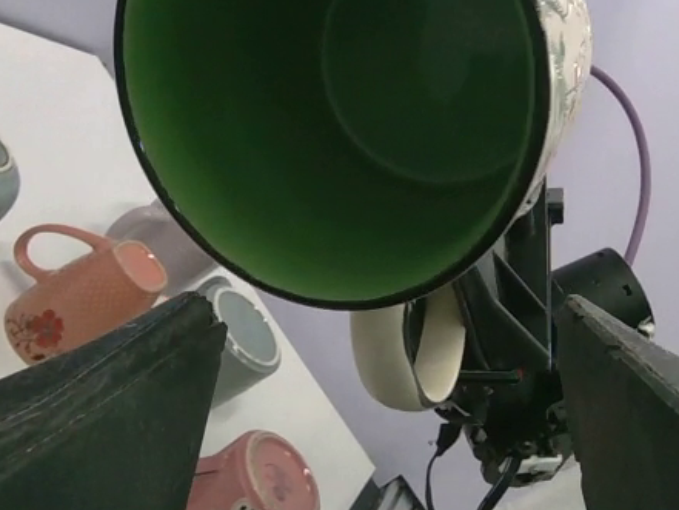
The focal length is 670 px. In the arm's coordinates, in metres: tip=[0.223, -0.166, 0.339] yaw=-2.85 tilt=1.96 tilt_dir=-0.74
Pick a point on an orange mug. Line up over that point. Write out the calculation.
Orange mug: pixel (86, 298)
Spot straight below the gripper: (385, 303)
Gap right in the picture ≈ -0.059 m
Gap up in the picture ≈ 0.317 m
Picture right, in the arm's axes = (cos(yaw), sin(yaw)) = (cos(-2.85), sin(-2.85)) = (-0.958, -0.287)
Picture up, in the arm's axes = (-sin(yaw), cos(yaw)) = (0.287, -0.958)
Move = gap right × picture right + gap up × picture up = -0.059 × (-0.958, -0.287) + 0.317 × (0.287, -0.958) = (0.148, -0.287) m
Target = tip + move = (0.223, -0.166) + (0.148, -0.287) = (0.371, -0.453) m
Distance to move = √(0.148² + (-0.287)²) = 0.323 m
Lined up already (within 0.02 m)? 0.323 ≥ 0.02, so no
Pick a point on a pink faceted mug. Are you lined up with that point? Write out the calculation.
Pink faceted mug: pixel (254, 495)
Spot straight below the gripper: (385, 303)
Gap right in the picture ≈ 0.111 m (measured parallel to the ground, though from here the point appears left of the landing spot)
Gap up in the picture ≈ 0.240 m (measured parallel to the ground, though from here the point appears below the landing spot)
Picture right, in the arm's axes = (cos(yaw), sin(yaw)) = (cos(-2.85), sin(-2.85)) = (-0.958, -0.287)
Picture up, in the arm's axes = (-sin(yaw), cos(yaw)) = (0.287, -0.958)
Move = gap right × picture right + gap up × picture up = 0.111 × (-0.958, -0.287) + 0.240 × (0.287, -0.958) = (-0.037, -0.262) m
Target = tip + move = (0.223, -0.166) + (-0.037, -0.262) = (0.186, -0.428) m
Distance to move = √((-0.037)² + (-0.262)²) = 0.265 m
Lined up (within 0.02 m)? 0.265 ≥ 0.02, so no
